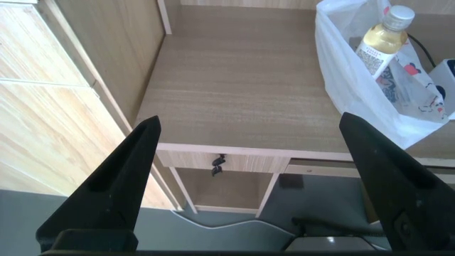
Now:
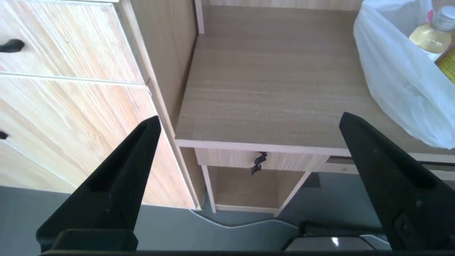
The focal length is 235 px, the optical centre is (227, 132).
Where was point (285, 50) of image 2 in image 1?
[251, 50]
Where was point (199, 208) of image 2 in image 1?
[180, 209]
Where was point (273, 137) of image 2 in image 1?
[229, 139]
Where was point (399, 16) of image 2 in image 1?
[361, 14]
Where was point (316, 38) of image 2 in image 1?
[284, 38]
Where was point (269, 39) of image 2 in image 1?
[237, 39]
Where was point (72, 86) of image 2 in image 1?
[19, 88]
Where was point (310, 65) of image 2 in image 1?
[275, 65]
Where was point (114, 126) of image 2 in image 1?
[72, 128]
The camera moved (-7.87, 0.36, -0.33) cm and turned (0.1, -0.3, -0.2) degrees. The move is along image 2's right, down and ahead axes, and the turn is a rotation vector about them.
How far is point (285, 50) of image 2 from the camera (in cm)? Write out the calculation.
Same point in image 1: (251, 50)
Lens distortion: small
With the camera's turn undone = (251, 50) rotated by (-0.1, 0.3, 0.2) degrees = (253, 51)
Parallax in x = 253 − 285 = -32 px
Pixels from centre = 253 − 227 = 26 px
Depth = (focal length × move right − pixels from centre × move ahead) ÷ parallax = (235 × (-7.87) − 26 × (-0.33)) ÷ (-32) = (-1849.45 − (-8.58)) ÷ (-32) = -1840.87 ÷ (-32) = 57.5 cm
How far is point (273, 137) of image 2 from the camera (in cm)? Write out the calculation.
Same point in image 1: (229, 139)
Lens distortion: small
With the camera's turn undone = (229, 139) rotated by (-0.1, 0.3, 0.2) degrees = (230, 139)
Parallax in x = 230 − 273 = -43 px
Pixels from centre = 230 − 227 = 3 px
Depth = (focal length × move right − pixels from centre × move ahead) ÷ parallax = (235 × (-7.87) − 3 × (-0.33)) ÷ (-43) = (-1849.45 − (-0.99)) ÷ (-43) = -1848.46 ÷ (-43) = 43.0 cm
